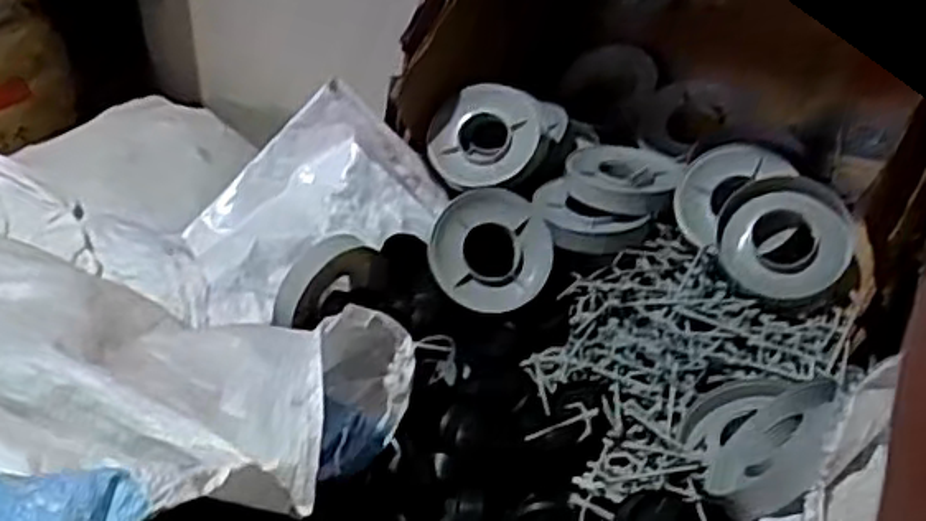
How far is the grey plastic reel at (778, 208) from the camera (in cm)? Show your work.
Opposite edges: (717, 239), (856, 239)
Physical size ≈ 17.1 cm
Apparent size = 856 - 717 = 139 px
Focal length ≈ 980 px
Distance = focal length × physical size / apparent size = 980 × 17.1 / 139 = 120.6 cm
